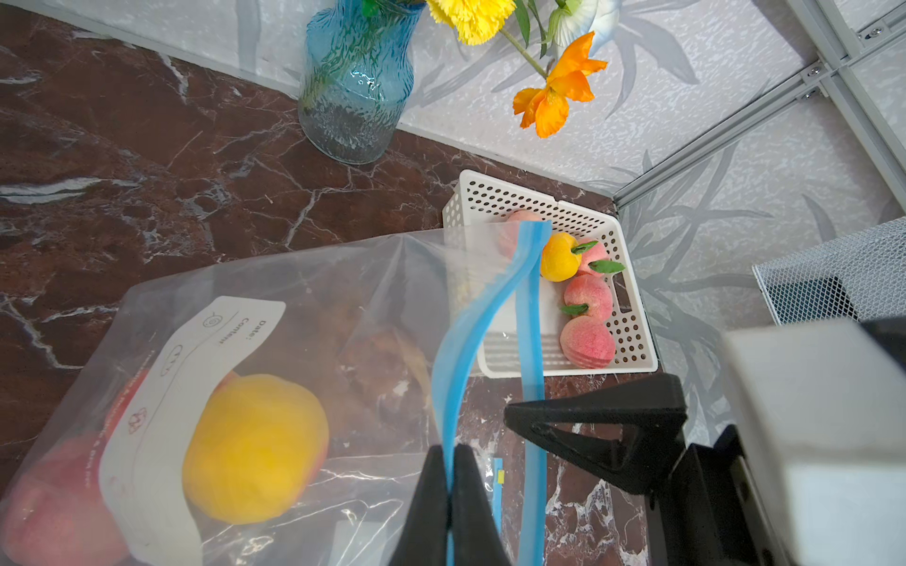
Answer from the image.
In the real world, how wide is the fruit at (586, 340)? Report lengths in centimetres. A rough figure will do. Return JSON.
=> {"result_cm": 7}
